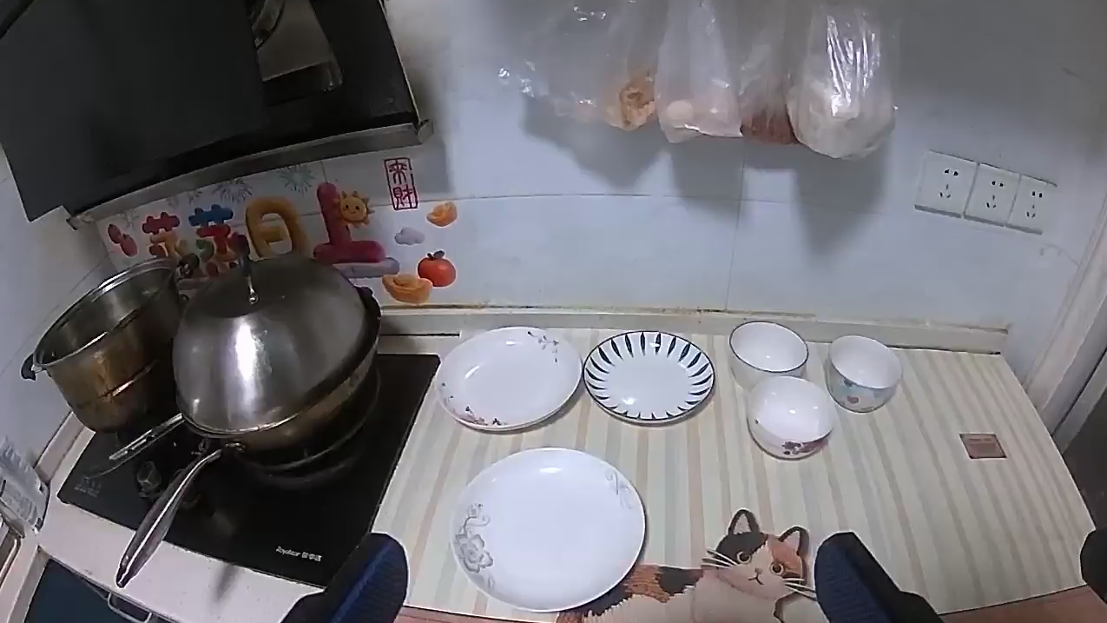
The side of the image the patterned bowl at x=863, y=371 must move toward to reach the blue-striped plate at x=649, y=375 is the left.
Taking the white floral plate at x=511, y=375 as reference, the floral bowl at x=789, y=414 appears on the right side in the photo.
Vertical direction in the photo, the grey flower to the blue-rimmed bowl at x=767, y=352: up.
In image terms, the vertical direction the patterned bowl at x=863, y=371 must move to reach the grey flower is down.
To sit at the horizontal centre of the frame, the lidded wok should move right.
